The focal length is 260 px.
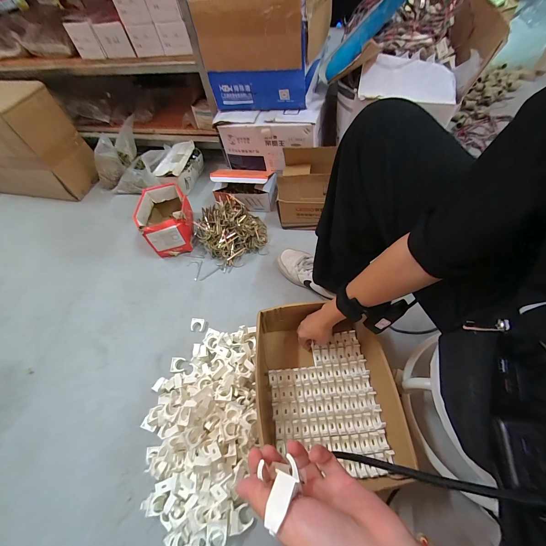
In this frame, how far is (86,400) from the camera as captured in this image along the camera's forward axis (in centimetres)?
59.0

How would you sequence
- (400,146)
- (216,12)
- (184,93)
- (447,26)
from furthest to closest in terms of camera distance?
(184,93)
(447,26)
(216,12)
(400,146)

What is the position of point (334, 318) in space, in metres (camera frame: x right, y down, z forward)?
(0.106, 0.080, 0.460)

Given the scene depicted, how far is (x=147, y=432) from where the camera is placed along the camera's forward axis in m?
0.54

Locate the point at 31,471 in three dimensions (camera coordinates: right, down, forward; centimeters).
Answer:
(-47.9, 39.4, 52.5)

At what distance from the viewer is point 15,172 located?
882mm

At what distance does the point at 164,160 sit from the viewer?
0.94 metres

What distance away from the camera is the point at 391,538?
15.2 centimetres

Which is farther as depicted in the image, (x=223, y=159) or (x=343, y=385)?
(x=223, y=159)

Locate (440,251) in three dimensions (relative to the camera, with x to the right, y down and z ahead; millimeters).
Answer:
(182, -23, 288)

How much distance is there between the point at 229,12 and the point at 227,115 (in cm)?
24.9

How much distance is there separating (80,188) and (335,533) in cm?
119.5

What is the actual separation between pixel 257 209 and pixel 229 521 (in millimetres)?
758

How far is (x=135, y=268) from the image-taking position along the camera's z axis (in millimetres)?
787

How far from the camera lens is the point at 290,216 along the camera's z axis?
30.20 inches

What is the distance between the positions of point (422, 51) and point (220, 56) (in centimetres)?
48.8

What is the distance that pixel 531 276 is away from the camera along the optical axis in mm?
235

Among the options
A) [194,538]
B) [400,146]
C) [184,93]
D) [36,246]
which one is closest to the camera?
[400,146]

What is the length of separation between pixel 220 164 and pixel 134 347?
2.419 feet

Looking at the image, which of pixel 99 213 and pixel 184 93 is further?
pixel 184 93

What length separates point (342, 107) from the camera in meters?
0.72

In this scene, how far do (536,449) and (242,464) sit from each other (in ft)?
1.42
